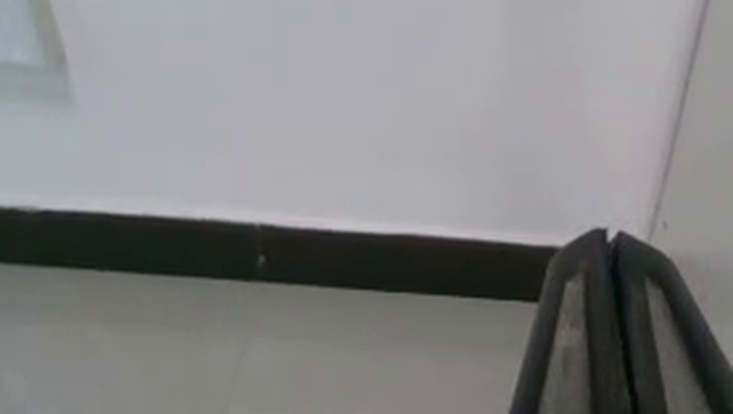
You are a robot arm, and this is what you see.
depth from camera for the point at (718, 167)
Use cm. roughly 66.7 centimetres
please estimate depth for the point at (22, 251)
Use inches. roughly 39.0 inches
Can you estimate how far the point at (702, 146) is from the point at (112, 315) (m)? roughly 0.621 metres
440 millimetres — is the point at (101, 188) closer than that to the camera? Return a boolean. false
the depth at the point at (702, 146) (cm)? roughly 71.5 centimetres
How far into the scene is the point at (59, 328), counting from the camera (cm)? roughly 94.4 centimetres
